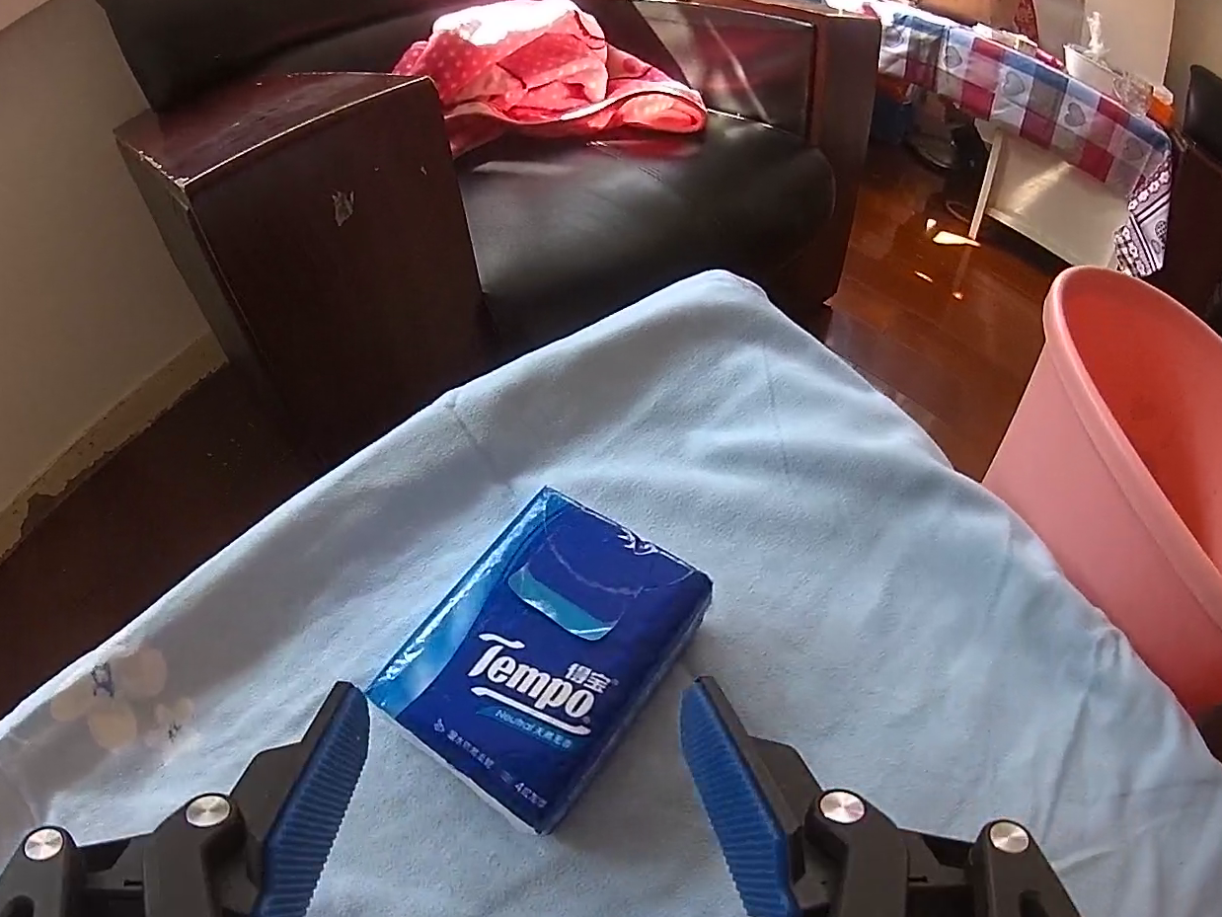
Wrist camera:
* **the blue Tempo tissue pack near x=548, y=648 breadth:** 0.07 metres
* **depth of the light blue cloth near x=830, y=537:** 0.17 metres
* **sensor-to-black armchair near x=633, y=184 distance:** 0.56 metres
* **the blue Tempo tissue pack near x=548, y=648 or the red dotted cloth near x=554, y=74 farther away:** the red dotted cloth
